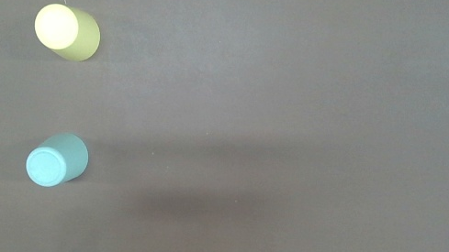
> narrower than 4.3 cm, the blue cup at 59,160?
Nope
